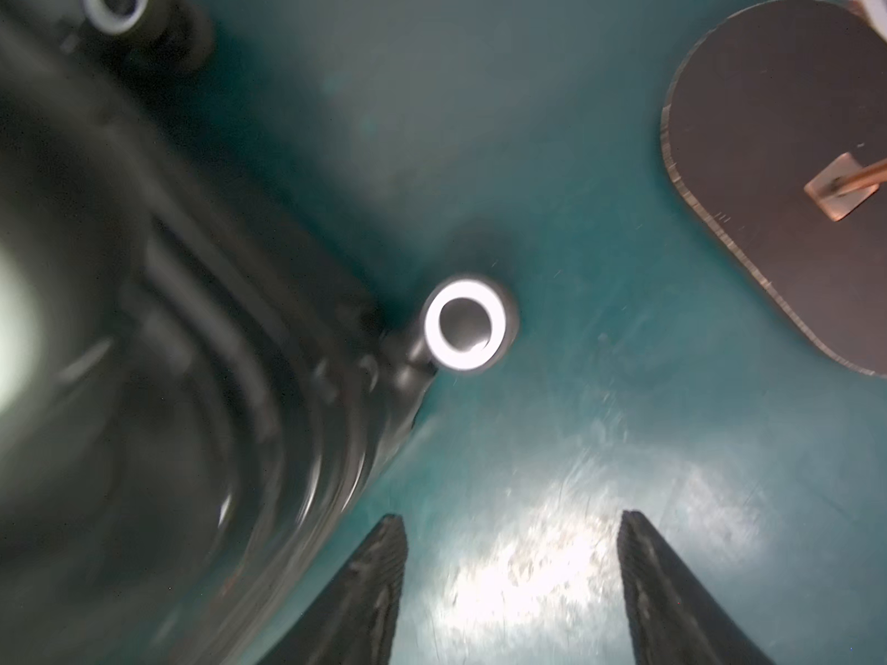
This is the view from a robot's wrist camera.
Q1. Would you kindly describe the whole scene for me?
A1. A glossy black object with a ridged, curved surface fills the left side, with pale-rimmed round parts next to it, all on a teal surface. A flat, dark piece with a copper-coloured fitting is at the upper right. Two dark gripper fingers reach in from the bottom, near a bright reflection of light.

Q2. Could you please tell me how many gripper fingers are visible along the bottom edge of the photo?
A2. There are two gripper fingers visible.

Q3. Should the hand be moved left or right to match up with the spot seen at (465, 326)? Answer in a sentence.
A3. From the hand's current position, the spot seen at (465, 326) is to the left.

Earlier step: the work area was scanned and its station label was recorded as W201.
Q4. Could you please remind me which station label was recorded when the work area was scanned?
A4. The recorded station label was W201.

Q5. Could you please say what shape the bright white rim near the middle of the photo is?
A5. The bright white rim is a circular ring.

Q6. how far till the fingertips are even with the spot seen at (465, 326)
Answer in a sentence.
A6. The forward offset of the spot seen at (465, 326) from the gripper's fingertips along the gripper's axis is 139 millimetres.

